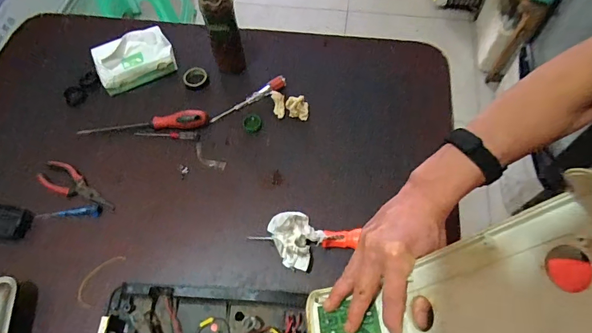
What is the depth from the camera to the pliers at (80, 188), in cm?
66.8
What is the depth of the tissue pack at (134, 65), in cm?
77.3
